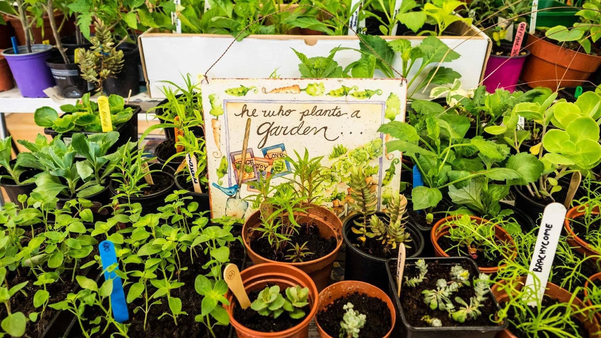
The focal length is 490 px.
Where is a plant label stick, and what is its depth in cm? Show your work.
Position in the image: (545, 249)
Edge pixels: (531, 305), (556, 202)
Apparent size = √((556 − 531)² + (305 − 202)²) = 106 px
Physical size ≈ 9.1 cm
Distance = focal length × physical size / apparent size = 490 × 9.1 / 106 = 42.1 cm
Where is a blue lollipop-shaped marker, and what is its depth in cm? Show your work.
Position in the image: (116, 281)
Edge pixels: (104, 240), (122, 322)
Apparent size = √((122 − 104)² + (322 − 240)²) = 84 px
Physical size ≈ 7.9 cm
Distance = focal length × physical size / apparent size = 490 × 7.9 / 84 = 46.1 cm
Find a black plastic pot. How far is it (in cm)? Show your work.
Position in the image: (122, 128)
Edge pixels: (45, 133), (136, 127)
Apparent size = √((136 − 45)² + (133 − 127)²) = 91 px
Physical size ≈ 14.3 cm
Distance = focal length × physical size / apparent size = 490 × 14.3 / 91 = 77.0 cm
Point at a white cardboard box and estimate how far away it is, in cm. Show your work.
Position in the image: (282, 55)
Edge pixels: (143, 57), (489, 53)
Apparent size = √((489 − 143)² + (57 − 53)²) = 346 px
Physical size ≈ 58.6 cm
Distance = focal length × physical size / apparent size = 490 × 58.6 / 346 = 83.0 cm
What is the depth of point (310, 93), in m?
0.56
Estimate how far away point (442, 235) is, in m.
0.54
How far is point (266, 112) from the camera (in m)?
0.57
